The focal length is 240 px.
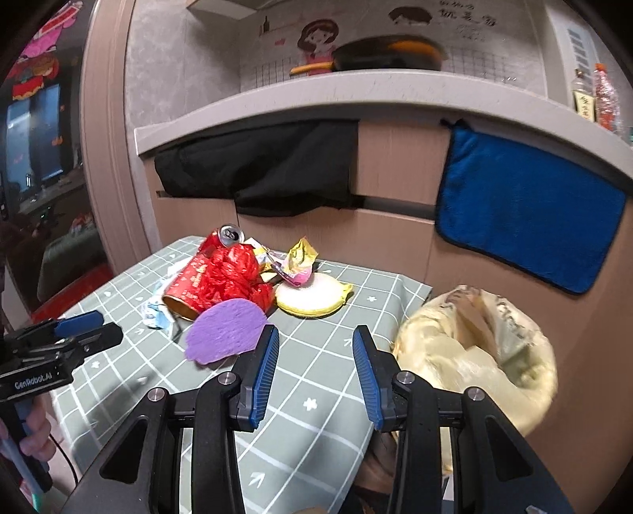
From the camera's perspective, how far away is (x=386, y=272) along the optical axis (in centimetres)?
43.0

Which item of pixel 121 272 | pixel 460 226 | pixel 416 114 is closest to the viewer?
pixel 416 114

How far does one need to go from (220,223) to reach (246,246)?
0.333m

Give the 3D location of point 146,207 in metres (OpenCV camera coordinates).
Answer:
(-0.641, -0.229, 0.743)

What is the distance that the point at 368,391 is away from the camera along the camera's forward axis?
0.266 feet

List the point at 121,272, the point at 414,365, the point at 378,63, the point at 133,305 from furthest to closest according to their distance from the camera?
the point at 121,272 > the point at 378,63 > the point at 133,305 > the point at 414,365

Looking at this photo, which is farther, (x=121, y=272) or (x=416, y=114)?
(x=121, y=272)

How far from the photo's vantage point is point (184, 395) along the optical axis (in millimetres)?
70

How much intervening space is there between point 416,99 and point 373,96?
0.064m

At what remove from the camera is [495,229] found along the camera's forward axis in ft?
0.975

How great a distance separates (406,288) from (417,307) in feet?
0.129

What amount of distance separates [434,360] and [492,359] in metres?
0.063

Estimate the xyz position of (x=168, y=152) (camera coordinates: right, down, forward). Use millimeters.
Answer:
(-431, -340, 562)

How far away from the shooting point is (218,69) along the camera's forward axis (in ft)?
2.588

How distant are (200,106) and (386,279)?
1034mm

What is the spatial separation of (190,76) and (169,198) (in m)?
0.585

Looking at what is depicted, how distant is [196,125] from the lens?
45.6 centimetres

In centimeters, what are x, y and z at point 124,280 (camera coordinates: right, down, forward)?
(-42.8, 2.8, 42.1)

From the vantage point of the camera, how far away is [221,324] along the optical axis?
257 millimetres

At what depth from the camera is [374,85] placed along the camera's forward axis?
0.271m

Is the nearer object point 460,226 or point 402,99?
point 402,99

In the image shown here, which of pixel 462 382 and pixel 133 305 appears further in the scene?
pixel 133 305

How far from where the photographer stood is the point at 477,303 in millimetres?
277
